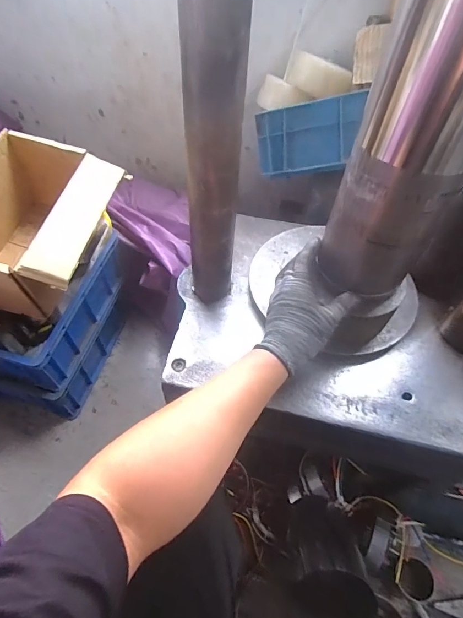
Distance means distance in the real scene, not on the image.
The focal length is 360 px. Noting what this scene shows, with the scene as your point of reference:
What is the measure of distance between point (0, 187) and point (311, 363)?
728 millimetres

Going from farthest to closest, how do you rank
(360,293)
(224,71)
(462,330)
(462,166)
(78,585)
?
(462,330), (360,293), (462,166), (224,71), (78,585)

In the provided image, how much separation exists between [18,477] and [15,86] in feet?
3.448

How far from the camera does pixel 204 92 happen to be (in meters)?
0.345

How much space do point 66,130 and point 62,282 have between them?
0.709 metres

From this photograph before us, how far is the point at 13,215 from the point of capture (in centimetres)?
80.7

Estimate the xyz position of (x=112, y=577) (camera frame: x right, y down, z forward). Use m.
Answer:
(-0.092, 0.206, 0.275)

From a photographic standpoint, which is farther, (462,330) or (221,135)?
(462,330)

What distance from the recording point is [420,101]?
0.330m

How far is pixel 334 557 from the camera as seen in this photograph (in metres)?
0.581

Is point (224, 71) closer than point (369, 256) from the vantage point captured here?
Yes

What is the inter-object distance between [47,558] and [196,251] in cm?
38.2

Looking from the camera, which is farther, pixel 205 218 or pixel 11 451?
pixel 11 451

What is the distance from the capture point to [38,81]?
0.971m

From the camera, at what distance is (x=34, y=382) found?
779 millimetres

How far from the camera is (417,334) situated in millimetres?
580

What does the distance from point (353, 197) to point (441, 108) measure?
0.106 m

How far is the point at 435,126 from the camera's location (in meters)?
0.337

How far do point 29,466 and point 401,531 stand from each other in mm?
796

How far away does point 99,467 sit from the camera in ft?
1.083

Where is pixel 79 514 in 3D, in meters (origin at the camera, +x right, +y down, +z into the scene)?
(-0.129, 0.172, 0.297)

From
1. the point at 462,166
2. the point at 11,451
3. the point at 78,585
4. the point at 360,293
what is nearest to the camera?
the point at 78,585

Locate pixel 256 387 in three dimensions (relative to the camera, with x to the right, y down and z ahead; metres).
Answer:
(0.027, 0.090, 0.422)
